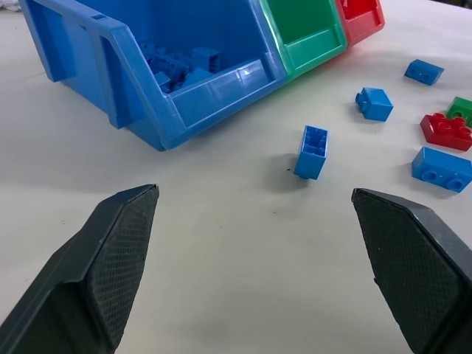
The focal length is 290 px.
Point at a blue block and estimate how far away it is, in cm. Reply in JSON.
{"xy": [448, 171], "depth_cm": 19.6}
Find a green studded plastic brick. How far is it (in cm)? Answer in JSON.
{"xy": [461, 106], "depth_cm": 26.7}
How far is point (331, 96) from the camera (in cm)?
28.4
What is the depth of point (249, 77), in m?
0.204
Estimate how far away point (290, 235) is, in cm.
16.1
